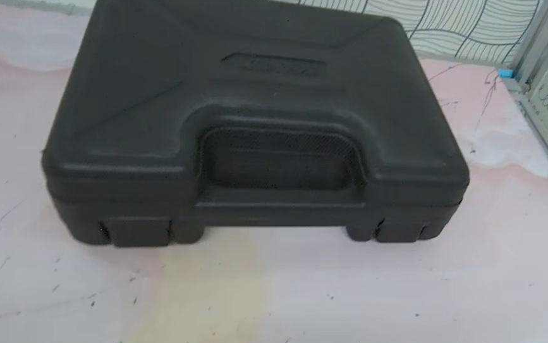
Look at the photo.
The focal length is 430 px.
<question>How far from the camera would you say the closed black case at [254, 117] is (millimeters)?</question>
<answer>272 mm</answer>
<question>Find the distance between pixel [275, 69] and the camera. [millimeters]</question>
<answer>303 mm</answer>
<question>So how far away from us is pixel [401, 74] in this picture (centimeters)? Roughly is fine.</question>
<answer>32 cm</answer>
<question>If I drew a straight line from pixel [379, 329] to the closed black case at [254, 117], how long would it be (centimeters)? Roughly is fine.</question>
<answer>14 cm</answer>
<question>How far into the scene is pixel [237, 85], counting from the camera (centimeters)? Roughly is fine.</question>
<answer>29 cm</answer>
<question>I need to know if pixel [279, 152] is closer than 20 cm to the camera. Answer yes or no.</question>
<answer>no</answer>
